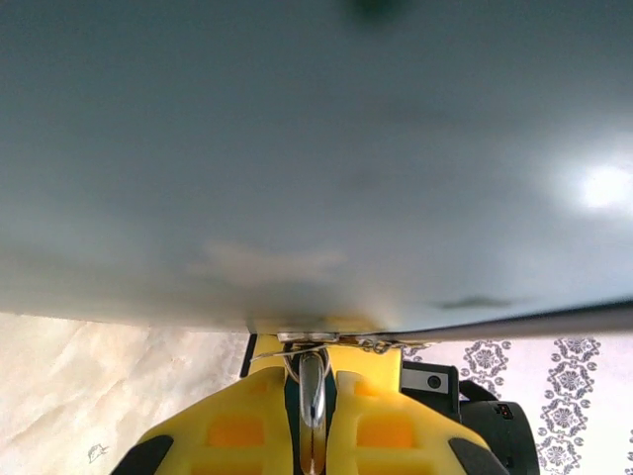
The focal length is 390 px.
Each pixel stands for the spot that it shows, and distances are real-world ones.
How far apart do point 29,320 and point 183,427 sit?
79 millimetres

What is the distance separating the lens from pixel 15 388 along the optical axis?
0.370ft

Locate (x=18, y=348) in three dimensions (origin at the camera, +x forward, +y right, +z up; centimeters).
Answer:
(11.0, -8.4, -3.1)

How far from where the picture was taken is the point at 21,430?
0.12m

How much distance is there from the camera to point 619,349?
0.62m

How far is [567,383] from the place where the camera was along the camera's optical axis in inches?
24.39

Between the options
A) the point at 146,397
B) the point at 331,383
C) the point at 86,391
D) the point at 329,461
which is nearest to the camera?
the point at 329,461

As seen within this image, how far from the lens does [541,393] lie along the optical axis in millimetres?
622

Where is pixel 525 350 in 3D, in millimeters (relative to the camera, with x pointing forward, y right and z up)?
(633, 354, -181)

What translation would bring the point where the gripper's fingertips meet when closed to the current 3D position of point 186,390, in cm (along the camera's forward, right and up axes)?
(16.4, -8.3, -6.5)

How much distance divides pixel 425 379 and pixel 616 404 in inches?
24.97

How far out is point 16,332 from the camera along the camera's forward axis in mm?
108

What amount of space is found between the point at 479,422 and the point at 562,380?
521mm

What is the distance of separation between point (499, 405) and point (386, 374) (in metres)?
0.15

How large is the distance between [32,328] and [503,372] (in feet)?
2.24

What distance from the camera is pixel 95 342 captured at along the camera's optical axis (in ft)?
0.48

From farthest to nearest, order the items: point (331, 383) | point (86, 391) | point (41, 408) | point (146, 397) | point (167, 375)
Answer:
point (167, 375)
point (146, 397)
point (86, 391)
point (41, 408)
point (331, 383)

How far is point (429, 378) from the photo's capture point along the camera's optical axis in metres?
0.18

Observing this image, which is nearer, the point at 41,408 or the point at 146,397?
the point at 41,408

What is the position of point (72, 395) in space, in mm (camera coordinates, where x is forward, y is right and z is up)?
(139, -86, -56)

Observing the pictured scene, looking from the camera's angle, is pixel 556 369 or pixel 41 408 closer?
pixel 41 408

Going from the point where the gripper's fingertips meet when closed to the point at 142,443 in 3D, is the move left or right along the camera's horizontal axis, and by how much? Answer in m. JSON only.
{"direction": "left", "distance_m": 0.026}

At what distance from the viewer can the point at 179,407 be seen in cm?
25.2

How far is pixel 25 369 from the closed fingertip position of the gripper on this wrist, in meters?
0.09

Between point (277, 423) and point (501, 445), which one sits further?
point (501, 445)

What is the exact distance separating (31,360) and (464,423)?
0.21 metres

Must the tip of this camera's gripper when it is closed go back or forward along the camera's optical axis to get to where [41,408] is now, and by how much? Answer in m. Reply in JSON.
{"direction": "forward", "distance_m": 0.032}
